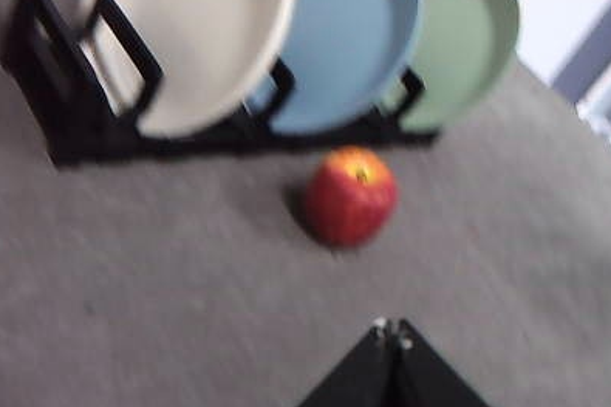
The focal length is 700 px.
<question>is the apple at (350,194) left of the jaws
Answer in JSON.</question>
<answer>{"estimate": true}</answer>
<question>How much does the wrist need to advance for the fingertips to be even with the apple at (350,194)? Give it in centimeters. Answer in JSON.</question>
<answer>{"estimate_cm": 36.5}</answer>
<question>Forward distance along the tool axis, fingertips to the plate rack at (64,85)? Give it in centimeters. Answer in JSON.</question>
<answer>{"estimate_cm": 36.8}</answer>
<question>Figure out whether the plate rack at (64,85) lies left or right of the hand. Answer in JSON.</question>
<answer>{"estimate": "left"}</answer>
